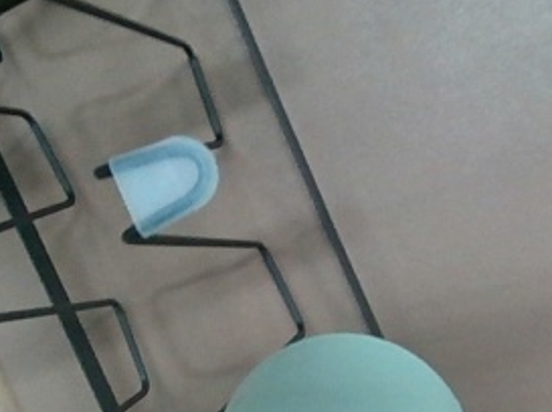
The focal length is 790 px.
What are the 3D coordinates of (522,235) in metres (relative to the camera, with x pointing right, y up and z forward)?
(0.105, -0.012, 0.325)

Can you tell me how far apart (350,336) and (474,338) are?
0.548 feet

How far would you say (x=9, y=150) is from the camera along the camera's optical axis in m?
0.376

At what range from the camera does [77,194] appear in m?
0.370

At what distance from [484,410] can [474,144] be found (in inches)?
4.62

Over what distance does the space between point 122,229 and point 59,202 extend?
0.102 feet

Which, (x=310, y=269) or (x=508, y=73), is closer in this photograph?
(x=508, y=73)

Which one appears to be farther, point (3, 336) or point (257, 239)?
point (3, 336)

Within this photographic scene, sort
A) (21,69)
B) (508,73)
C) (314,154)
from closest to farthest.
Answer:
1. (508,73)
2. (314,154)
3. (21,69)

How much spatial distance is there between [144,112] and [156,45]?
0.029 meters

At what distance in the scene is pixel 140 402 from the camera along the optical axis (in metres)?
0.371

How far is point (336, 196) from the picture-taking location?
34.2 cm

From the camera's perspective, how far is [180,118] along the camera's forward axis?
0.356 m

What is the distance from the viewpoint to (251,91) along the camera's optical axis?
0.348 m

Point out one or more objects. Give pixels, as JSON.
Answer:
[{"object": "wire rack", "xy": [162, 182]}]

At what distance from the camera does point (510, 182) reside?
325mm

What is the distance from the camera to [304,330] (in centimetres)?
34.8

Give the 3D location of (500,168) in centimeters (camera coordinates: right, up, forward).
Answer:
(9.5, 1.6, 32.5)
